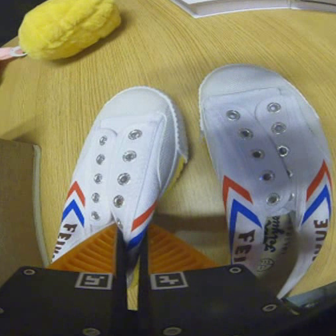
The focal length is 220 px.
### For my depth test, please say which of pixel (3, 215) and pixel (37, 114) is the farther object. Reply in plain English.
Probably pixel (37, 114).

### the depth at the bench at (167, 43)? Reply in plain English.
8.5 in.

### What depth would a depth sensor at the camera report for pixel (128, 250)? Reply in plain English.
4.8 in from the camera.

